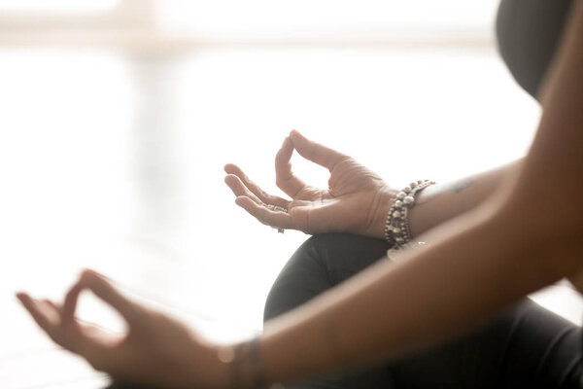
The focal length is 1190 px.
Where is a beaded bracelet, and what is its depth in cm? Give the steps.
Position in the image: (400, 214)
Endpoints: (391, 244), (416, 181)
Span in pixels = √((416 - 391)² + (244 - 181)²) = 68 px
Real span ≈ 6.3 cm
Distance = focal length × real span / span in pixels = 1190 × 6.3 / 68 = 110.2 cm
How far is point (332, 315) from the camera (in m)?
0.83
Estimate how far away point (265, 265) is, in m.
1.65
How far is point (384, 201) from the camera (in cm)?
113.0
